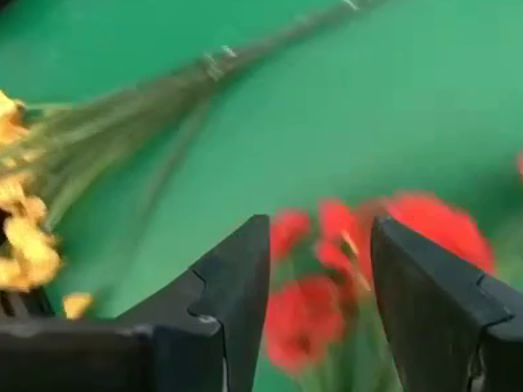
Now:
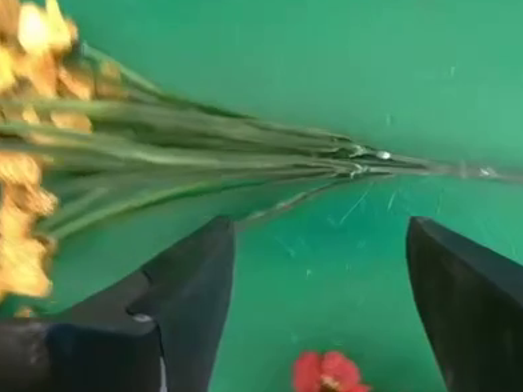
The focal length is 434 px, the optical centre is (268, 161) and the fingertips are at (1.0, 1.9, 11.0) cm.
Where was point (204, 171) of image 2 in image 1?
[122, 129]
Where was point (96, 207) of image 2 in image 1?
[71, 194]
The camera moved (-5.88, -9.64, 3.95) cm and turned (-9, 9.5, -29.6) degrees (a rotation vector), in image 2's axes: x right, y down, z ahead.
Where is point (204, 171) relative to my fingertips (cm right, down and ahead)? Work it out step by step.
Same point in image 1: (122, 129)
Lens distortion: small
Corrected for the turn = (122, 129) rotated by (9, -9.5, 29.6) degrees = (90, -39)
Disparity in y = -39 − 171 = -210 px
Pixels from centre = -39 − 161 = -200 px
Depth = (focal length × move down − pixels from centre × move ahead) / disparity = (434 × (-9.64) − (-200) × 3.95) / (-210) = (-4183.76 − (-790)) / (-210) = -3393.76 / (-210) = 16.2 cm
Right of the camera = (x − centre x) × depth / focal length = (204 − 268) × 16.2 / 434 = -2.4 cm
Down from the camera = (y − centre y) × depth / focal length = (171 − 161) × 16.2 / 434 = 0.4 cm
Offset = (right, down, depth) − fingertips = (-2.4, 0.4, 16.2) − (1.0, 1.9, 11.0) = (-3.4, -1.5, 5.2) cm
If I closed now, would that point be between the fingertips? no
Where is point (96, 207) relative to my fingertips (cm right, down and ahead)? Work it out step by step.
Same point in image 1: (71, 194)
Lens distortion: small
Corrected for the turn = (71, 194) rotated by (9, -9.5, 29.6) degrees = (3, -5)
Disparity in y = -5 − 207 = -212 px
Pixels from centre = -5 − 161 = -166 px
Depth = (focal length × move down − pixels from centre × move ahead) / disparity = (434 × (-9.64) − (-166) × 3.95) / (-212) = (-4183.76 − (-655.7)) / (-212) = -3528.06 / (-212) = 16.6 cm
Right of the camera = (x − centre x) × depth / focal length = (96 − 268) × 16.6 / 434 = -6.6 cm
Down from the camera = (y − centre y) × depth / focal length = (207 − 161) × 16.6 / 434 = 1.8 cm
Offset = (right, down, depth) − fingertips = (-6.6, 1.8, 16.6) − (1.0, 1.9, 11.0) = (-7.6, -0.1, 5.6) cm
If I closed now, would that point be between the fingertips? no
